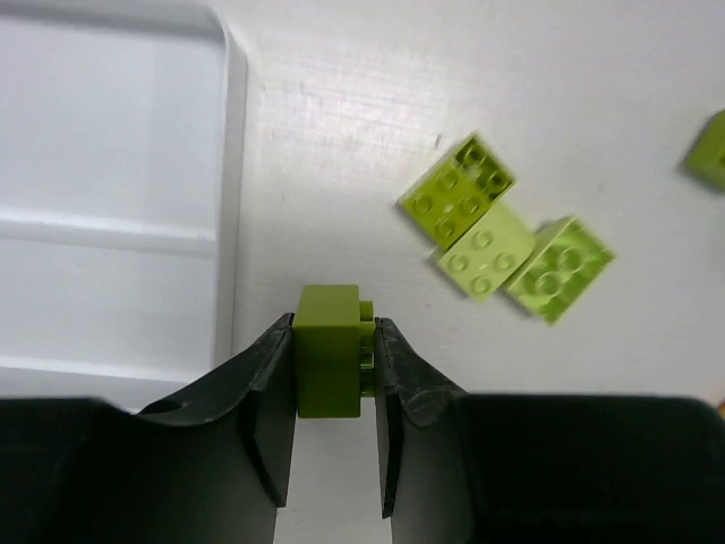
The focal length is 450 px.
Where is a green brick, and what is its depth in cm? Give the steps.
Position in the image: (469, 180)
Edges: (420, 226), (494, 157)
Size in pixels = √((494 − 420)² + (226 − 157)²) = 101 px
Physical size ≈ 4.7 cm
Depth = focal length × physical size / size in pixels = 450 × 4.7 / 101 = 20.9 cm
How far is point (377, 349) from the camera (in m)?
0.120
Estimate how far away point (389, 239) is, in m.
0.234
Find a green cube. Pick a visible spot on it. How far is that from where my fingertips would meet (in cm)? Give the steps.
Where the fingertips would meet: at (337, 326), depth ≈ 14.9 cm
Green cube: at (570, 257), depth ≈ 22.0 cm
Forward = object depth − fingertip depth = 22.0 − 14.9 = 7.1 cm
Right of the fingertips ≈ 11.3 cm
Down from the fingertips ≈ -2.6 cm
Total distance = √(forward² + right² + down²) = √(7.1² + 11.3² + (-2.6)²) = 13.6 cm
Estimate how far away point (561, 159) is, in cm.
22.9
